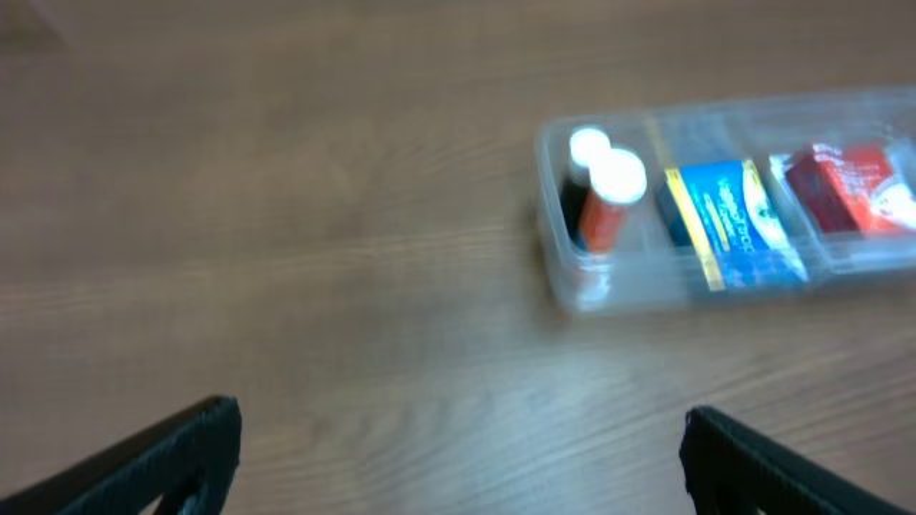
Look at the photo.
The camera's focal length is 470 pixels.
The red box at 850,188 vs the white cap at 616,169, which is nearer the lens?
The white cap
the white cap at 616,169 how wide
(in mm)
34 mm
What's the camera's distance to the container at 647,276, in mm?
320 mm
